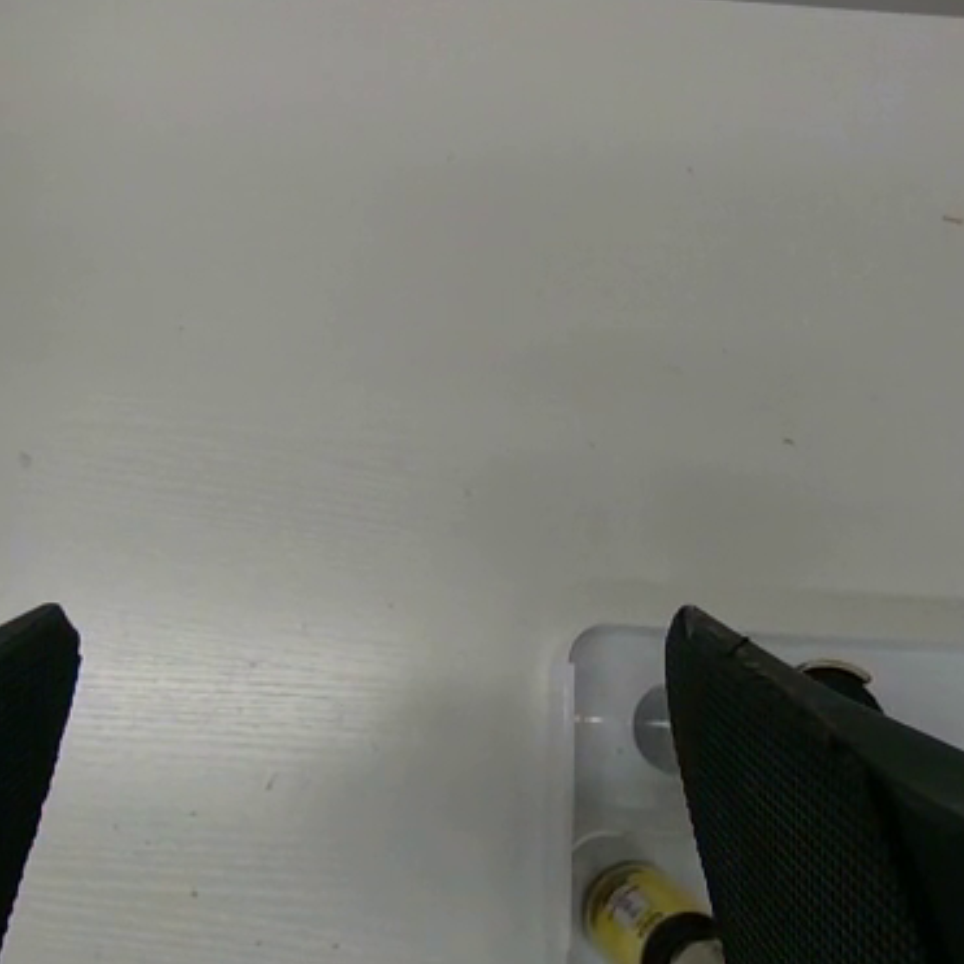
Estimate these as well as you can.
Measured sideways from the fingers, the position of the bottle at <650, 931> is 9.2 centimetres to the right.
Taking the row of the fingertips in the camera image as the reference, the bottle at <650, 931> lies below it.
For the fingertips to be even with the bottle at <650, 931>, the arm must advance 3.0 centimetres.
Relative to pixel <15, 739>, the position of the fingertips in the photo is higher.
